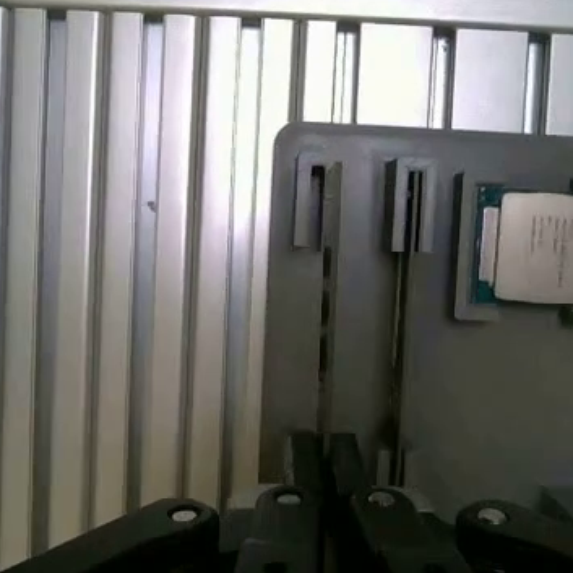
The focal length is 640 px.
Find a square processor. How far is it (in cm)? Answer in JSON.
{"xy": [542, 242], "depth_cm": 24.2}
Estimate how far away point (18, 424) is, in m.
0.27
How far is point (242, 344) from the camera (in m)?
0.27
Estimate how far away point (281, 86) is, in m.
0.27
